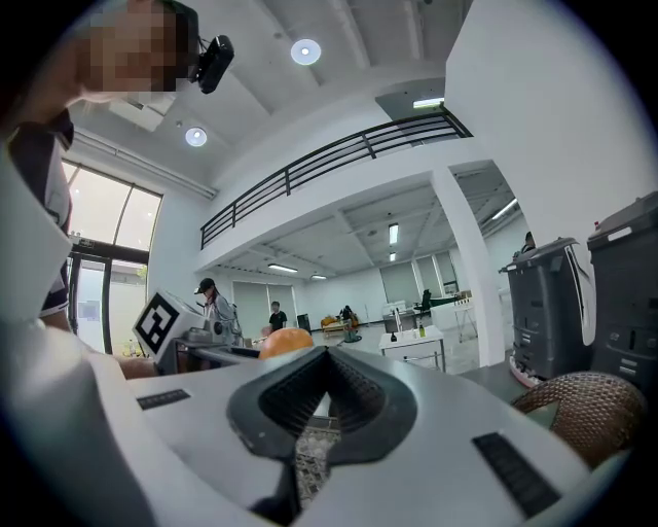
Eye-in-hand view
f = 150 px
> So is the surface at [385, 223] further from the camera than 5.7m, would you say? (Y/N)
N
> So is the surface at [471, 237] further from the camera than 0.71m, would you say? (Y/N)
Y
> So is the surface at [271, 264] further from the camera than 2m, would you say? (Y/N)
Y
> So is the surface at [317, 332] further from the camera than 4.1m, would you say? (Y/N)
Y
